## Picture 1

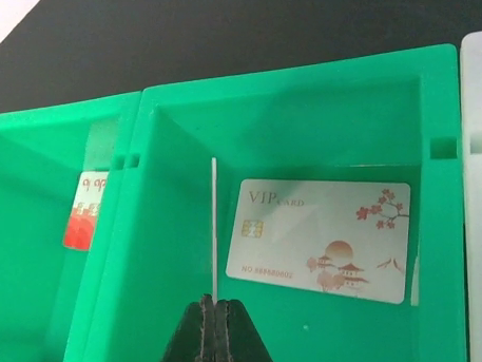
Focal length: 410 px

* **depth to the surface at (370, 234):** 19.5 centimeters
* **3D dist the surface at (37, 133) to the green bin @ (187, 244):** 10.9 centimeters
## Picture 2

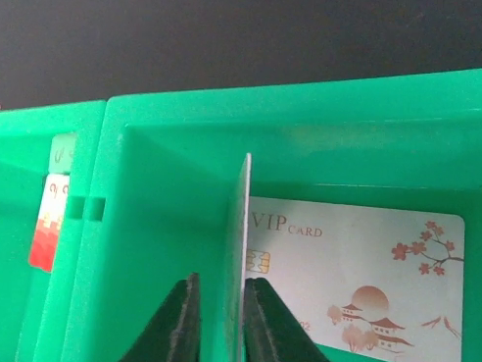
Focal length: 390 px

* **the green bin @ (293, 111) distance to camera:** 9.3 centimeters
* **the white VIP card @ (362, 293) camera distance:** 14.8 centimeters
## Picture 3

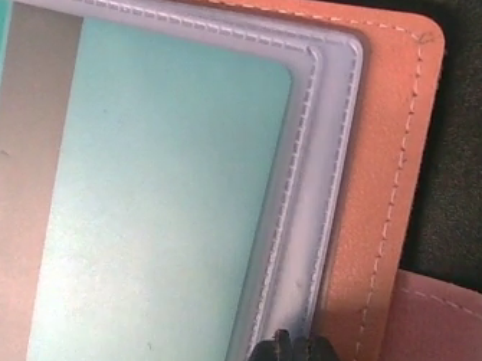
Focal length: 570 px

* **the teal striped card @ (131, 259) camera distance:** 10.4 centimeters
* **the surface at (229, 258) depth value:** 10.1 centimeters
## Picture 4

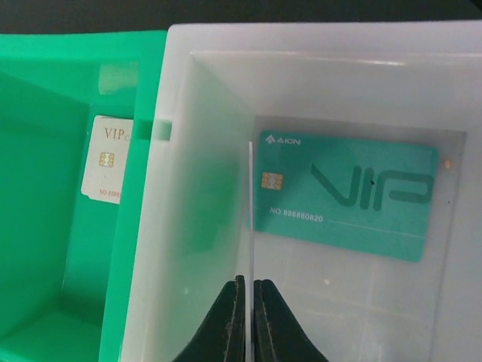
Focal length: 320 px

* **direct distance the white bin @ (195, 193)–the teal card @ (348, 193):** 7.9 centimeters
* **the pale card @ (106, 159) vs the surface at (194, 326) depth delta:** 7.8 centimeters
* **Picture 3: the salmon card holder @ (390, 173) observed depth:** 9.3 centimeters
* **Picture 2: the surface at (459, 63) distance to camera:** 15.4 centimeters
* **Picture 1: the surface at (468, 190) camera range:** 11.3 centimeters
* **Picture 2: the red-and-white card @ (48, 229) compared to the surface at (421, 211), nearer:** the surface at (421, 211)
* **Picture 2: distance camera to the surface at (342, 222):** 15.5 centimeters
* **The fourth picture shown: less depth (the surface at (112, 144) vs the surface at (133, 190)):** the surface at (133, 190)
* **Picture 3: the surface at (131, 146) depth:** 10.2 centimeters
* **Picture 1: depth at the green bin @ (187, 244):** 19.2 centimeters
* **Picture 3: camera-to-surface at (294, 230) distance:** 9.8 centimeters
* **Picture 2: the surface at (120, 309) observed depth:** 11.0 centimeters
